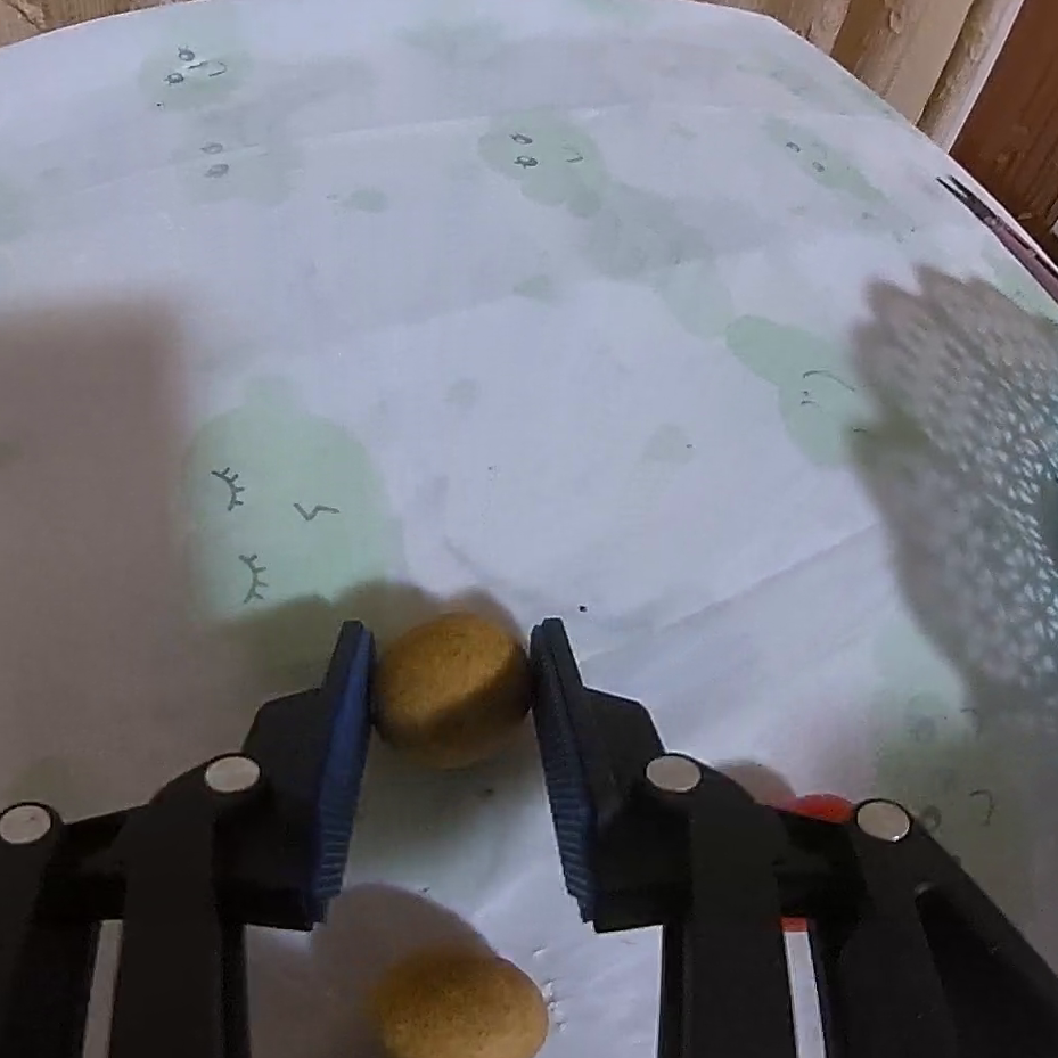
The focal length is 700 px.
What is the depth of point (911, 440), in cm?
17.3
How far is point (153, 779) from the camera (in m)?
0.111
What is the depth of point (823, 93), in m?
0.307
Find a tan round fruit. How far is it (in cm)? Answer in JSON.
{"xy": [451, 688], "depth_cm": 10.8}
